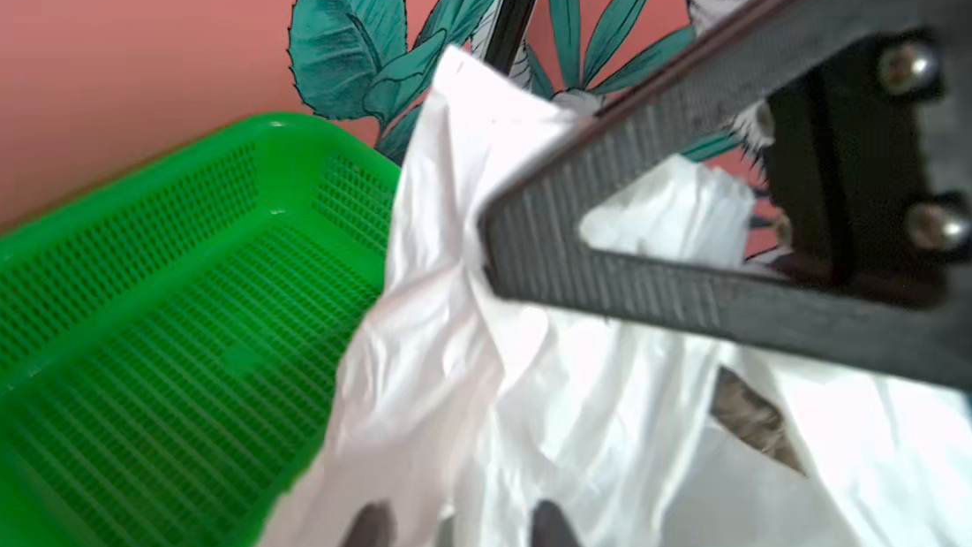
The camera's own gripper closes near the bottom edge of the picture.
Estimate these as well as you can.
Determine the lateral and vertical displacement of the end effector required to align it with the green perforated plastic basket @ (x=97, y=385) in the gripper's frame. 260 millimeters left, 229 millimeters down.
